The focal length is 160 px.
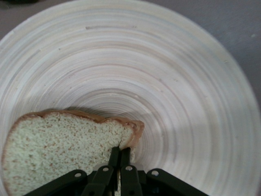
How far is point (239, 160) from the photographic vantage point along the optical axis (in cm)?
15.7

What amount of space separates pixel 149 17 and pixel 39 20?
0.337ft

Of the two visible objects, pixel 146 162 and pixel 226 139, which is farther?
pixel 146 162

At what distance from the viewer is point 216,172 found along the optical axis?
166mm

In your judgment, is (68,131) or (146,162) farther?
(146,162)

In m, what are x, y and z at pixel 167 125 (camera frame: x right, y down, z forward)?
(0.040, 0.030, 0.176)

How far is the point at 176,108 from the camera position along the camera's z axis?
0.17m

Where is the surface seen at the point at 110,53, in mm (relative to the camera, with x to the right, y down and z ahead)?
(-22, -46, 163)

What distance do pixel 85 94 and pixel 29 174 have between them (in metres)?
0.10

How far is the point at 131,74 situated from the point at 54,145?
0.355ft

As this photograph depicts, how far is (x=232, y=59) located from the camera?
14.5cm

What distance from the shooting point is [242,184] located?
0.519 feet

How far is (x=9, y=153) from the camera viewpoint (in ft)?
0.53

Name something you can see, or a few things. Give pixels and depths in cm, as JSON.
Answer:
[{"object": "light brown bread slice", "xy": [61, 151], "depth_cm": 16.1}]

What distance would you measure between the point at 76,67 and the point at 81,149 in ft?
0.28

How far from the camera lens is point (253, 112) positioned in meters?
0.15

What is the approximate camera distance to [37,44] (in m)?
0.16
